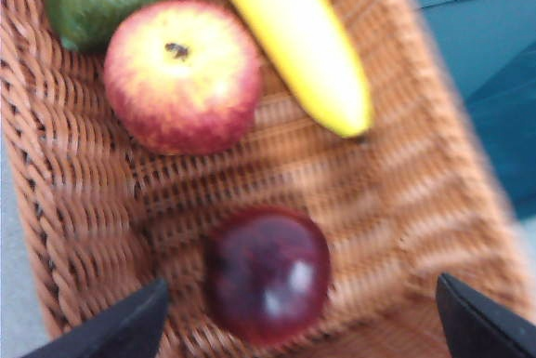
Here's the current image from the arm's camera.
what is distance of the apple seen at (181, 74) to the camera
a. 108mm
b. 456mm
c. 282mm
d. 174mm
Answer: d
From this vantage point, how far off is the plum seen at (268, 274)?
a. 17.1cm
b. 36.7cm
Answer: a
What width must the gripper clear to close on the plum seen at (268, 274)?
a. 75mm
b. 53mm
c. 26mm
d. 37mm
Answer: b
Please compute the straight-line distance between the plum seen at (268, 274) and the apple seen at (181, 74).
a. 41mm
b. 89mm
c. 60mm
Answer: b
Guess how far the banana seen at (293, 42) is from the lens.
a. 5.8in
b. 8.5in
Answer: b
